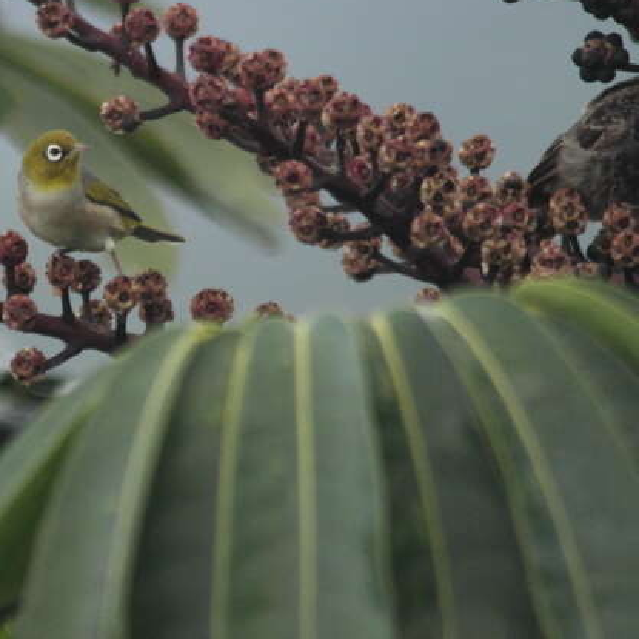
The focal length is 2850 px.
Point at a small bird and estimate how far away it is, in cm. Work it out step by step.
Location: (76, 200)
Edges: (23, 159), (184, 242)
Span in pixels = √((184 - 23)² + (242 - 159)²) = 181 px
True span ≈ 11.4 cm
Depth = focal length × true span / span in pixels = 2850 × 11.4 / 181 = 179.5 cm
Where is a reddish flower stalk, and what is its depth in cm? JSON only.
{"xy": [16, 285], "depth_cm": 155.3}
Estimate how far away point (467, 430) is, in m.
1.305
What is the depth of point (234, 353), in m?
1.344
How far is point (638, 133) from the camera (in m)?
1.597
